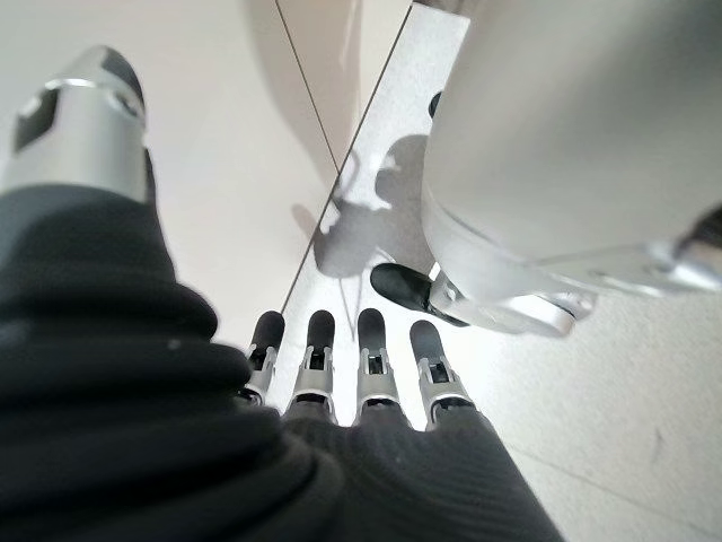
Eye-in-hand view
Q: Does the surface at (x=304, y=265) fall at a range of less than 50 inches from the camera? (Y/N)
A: Y
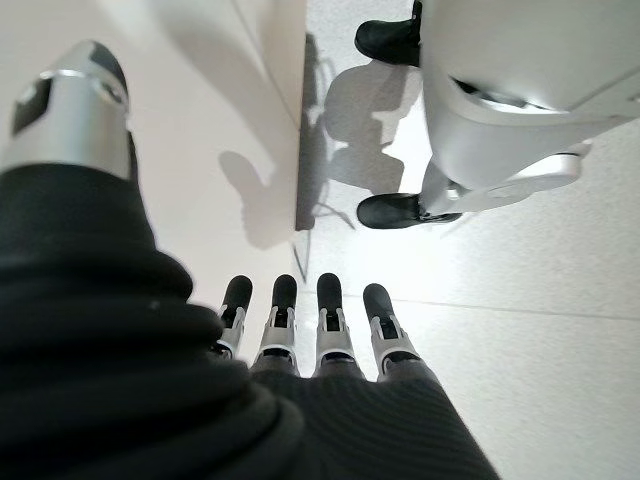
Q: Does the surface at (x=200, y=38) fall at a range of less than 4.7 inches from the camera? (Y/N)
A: N
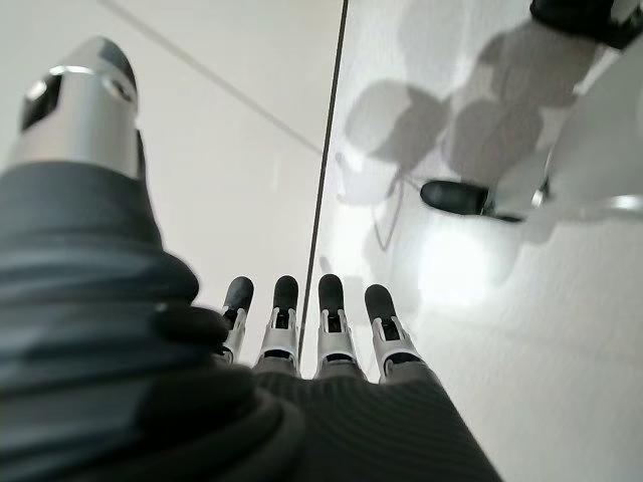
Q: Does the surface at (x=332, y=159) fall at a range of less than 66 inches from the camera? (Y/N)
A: Y
